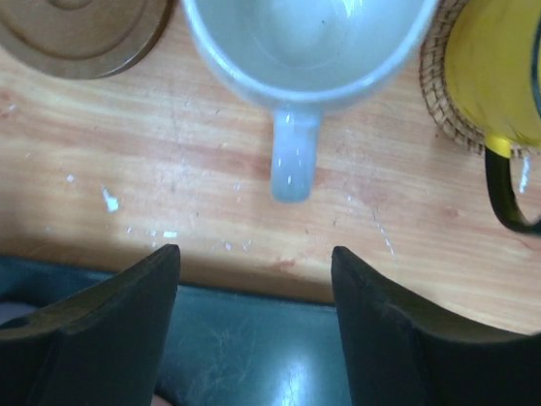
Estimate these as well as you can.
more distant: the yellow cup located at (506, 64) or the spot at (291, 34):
the spot at (291, 34)
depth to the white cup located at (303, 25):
19.4 centimeters
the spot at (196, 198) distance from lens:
23.4 centimeters
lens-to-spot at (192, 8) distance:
11.8 centimeters
